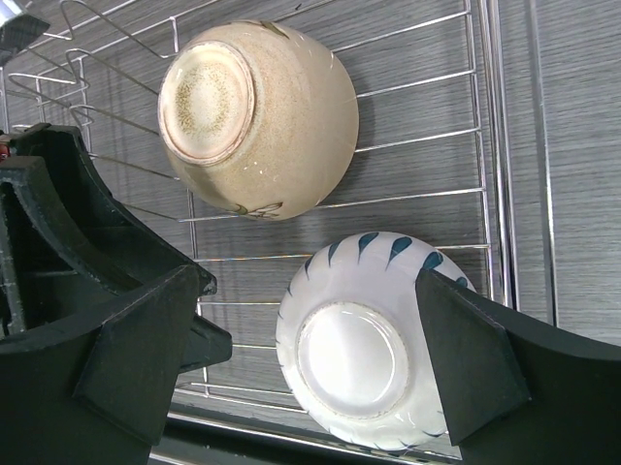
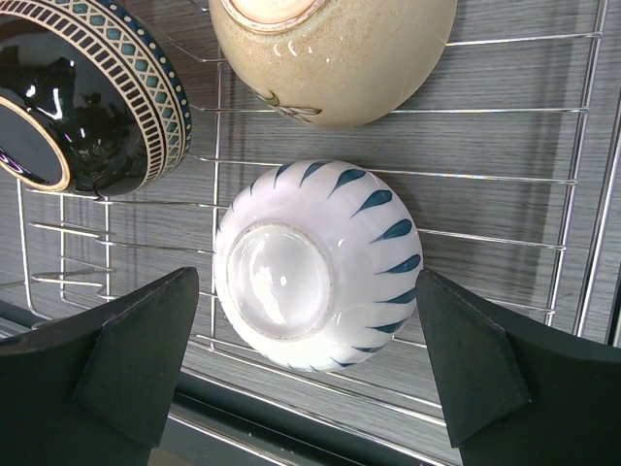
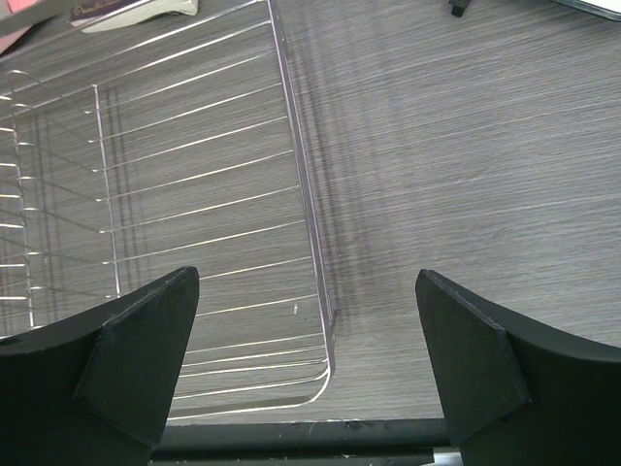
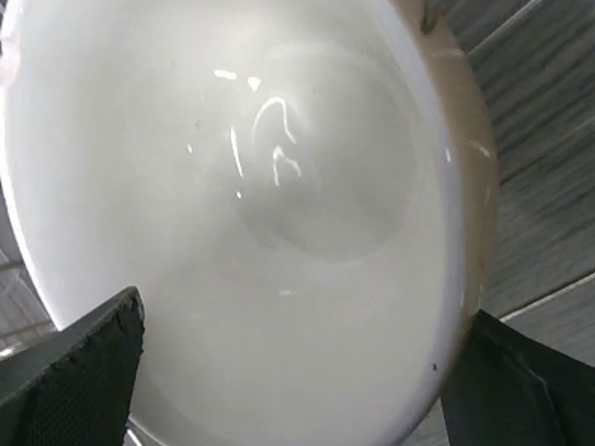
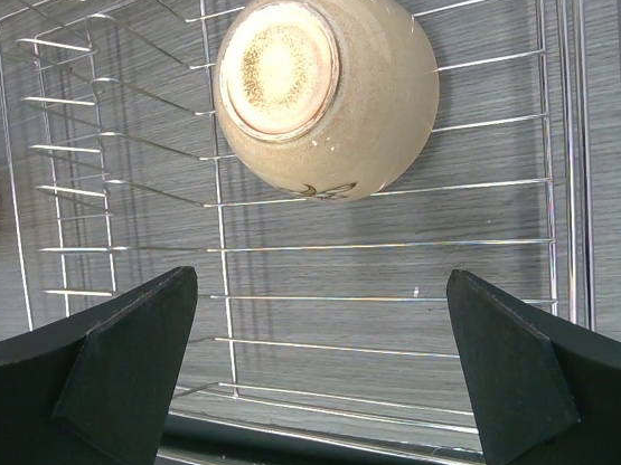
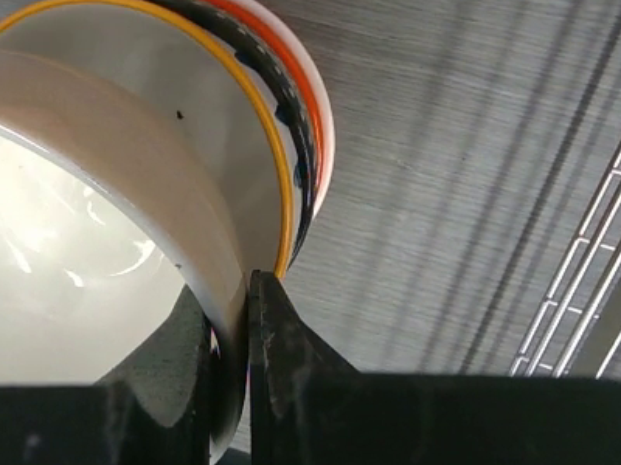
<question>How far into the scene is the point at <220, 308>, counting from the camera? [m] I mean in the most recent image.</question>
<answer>0.113 m</answer>
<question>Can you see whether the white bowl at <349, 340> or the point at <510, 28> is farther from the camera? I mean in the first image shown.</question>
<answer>the point at <510, 28></answer>
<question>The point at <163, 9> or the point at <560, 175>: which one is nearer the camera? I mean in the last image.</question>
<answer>the point at <163, 9></answer>
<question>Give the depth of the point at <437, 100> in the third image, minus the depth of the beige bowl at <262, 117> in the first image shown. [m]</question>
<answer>0.141 m</answer>
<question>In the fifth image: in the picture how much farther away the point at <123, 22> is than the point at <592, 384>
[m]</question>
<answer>0.278 m</answer>
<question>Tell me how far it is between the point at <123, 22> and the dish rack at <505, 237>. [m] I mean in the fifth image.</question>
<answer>0.324 m</answer>
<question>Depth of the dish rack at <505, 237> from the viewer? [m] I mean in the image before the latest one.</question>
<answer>0.236 m</answer>
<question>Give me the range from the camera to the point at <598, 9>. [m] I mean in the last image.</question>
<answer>0.244 m</answer>
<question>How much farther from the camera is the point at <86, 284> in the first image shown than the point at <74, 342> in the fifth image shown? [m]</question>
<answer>0.058 m</answer>
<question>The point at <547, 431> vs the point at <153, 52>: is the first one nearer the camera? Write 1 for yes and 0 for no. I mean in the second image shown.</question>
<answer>1</answer>
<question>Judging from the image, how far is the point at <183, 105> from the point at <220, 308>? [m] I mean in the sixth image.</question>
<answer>0.050 m</answer>
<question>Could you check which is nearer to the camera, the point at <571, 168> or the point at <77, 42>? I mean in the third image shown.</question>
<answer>the point at <571, 168></answer>
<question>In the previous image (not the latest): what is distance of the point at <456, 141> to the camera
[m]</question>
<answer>0.243 m</answer>
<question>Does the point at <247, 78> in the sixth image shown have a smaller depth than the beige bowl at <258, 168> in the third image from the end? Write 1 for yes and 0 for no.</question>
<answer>1</answer>
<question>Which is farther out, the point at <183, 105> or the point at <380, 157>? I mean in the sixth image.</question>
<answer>the point at <380, 157></answer>
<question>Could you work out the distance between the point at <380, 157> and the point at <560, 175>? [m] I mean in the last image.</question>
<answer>0.076 m</answer>
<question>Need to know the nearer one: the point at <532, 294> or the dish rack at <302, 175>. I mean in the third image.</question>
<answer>the point at <532, 294></answer>
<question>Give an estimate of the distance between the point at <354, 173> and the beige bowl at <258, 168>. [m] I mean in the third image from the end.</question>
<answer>0.029 m</answer>
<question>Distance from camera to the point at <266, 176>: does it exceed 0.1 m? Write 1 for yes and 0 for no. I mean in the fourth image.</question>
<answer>1</answer>
